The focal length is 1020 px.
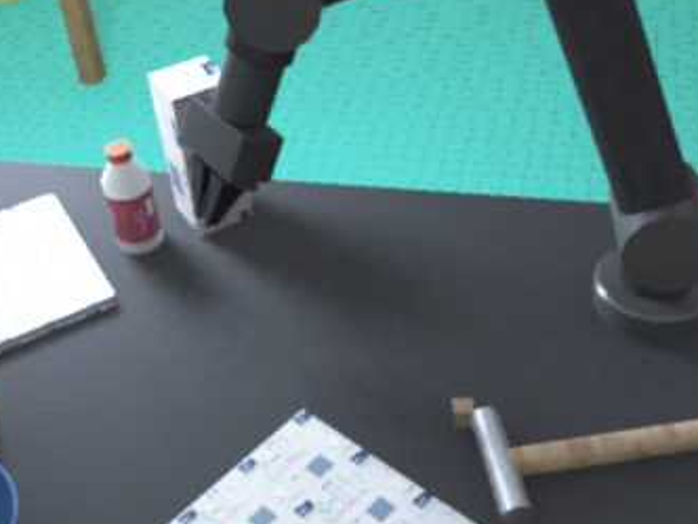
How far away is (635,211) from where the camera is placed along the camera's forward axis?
3.192ft

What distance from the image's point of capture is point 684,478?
3.004 feet

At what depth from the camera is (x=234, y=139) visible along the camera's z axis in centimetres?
97.4

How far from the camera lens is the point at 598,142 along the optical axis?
944 mm

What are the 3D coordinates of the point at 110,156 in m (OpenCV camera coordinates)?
(-0.271, -0.119, 1.143)

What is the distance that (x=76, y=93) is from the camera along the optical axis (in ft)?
9.20

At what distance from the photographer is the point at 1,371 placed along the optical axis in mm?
1078

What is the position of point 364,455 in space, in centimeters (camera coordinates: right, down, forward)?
(1.4, 17.6, 95.8)

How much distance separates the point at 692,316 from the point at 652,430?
149mm

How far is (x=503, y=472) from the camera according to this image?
2.954 ft

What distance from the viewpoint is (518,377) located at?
3.342 feet

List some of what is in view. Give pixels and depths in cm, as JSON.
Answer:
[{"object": "book", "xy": [19, 276], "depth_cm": 117.5}, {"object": "bottle", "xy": [131, 200], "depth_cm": 116.7}]
